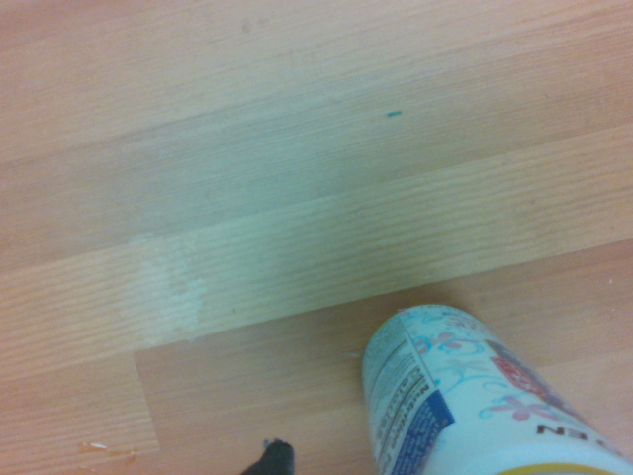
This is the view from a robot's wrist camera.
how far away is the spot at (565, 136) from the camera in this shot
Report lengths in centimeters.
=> About 22.4 cm.
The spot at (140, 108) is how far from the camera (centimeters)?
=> I'd say 22.6 cm.
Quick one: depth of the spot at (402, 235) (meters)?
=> Estimated at 0.228 m.
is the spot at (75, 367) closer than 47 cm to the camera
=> yes
